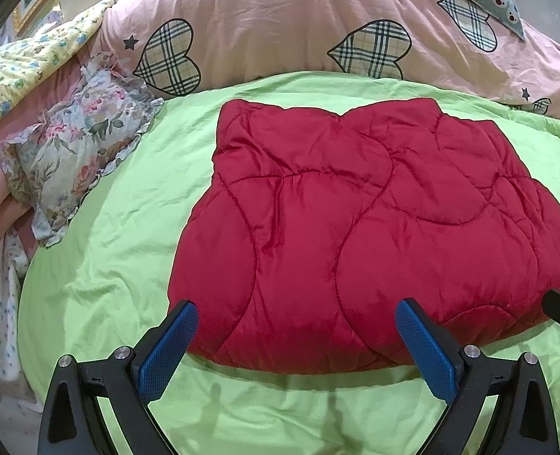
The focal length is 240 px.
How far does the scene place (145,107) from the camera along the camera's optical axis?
1.776 ft

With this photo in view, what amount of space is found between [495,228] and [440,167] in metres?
0.092

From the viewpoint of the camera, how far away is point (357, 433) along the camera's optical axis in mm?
181

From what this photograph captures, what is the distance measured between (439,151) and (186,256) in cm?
30.1

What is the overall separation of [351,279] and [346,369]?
8.6 cm

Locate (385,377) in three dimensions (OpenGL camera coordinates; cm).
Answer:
(11.1, -16.3, -21.1)

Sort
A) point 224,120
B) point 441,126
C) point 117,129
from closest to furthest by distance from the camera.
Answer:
point 441,126 < point 224,120 < point 117,129

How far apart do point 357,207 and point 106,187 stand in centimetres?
54.1

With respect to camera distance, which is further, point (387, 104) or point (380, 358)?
point (387, 104)

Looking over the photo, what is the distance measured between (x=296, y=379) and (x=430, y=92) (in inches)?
26.68

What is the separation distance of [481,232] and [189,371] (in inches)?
13.69

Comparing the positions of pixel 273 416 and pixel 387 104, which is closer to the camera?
pixel 273 416

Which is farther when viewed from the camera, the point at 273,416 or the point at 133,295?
the point at 133,295

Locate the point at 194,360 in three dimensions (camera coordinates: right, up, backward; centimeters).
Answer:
(-10.2, -15.5, -24.3)

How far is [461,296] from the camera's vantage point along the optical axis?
0.154m

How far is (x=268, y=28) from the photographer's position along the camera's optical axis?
1.403 feet

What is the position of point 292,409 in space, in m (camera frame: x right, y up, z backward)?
(0.009, -0.192, -0.207)

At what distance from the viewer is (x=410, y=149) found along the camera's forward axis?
0.808 ft

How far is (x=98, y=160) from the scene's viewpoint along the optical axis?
18.70 inches

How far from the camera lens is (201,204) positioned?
0.259 m

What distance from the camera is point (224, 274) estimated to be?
197mm

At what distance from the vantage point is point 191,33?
0.428 metres

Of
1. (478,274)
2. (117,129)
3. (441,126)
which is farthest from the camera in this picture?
(117,129)
